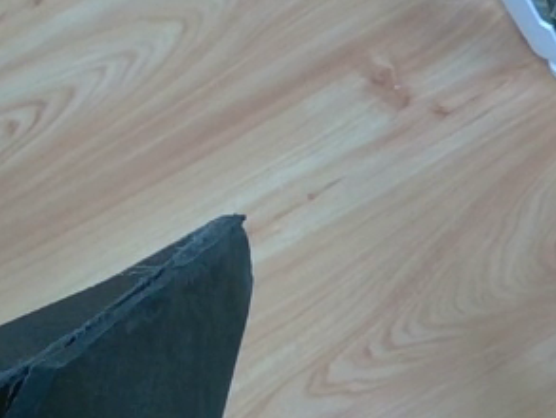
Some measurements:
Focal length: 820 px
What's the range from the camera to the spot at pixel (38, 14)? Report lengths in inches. 19.4 in.
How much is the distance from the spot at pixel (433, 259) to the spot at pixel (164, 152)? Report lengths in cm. 15.1 cm.
